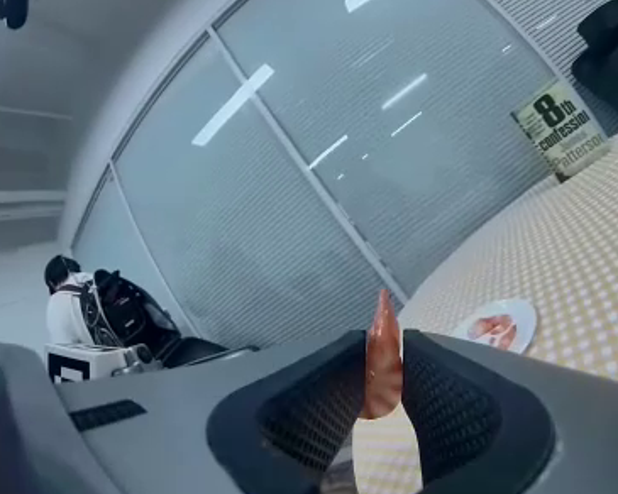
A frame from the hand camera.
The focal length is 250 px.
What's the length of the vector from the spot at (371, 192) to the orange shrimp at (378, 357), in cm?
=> 92.3
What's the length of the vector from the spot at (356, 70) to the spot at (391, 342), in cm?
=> 111.0
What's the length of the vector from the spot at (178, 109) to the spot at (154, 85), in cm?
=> 29.7
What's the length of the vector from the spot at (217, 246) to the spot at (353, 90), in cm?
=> 96.9
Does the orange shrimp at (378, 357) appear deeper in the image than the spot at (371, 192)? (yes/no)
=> No.
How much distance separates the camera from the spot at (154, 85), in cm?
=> 133.8
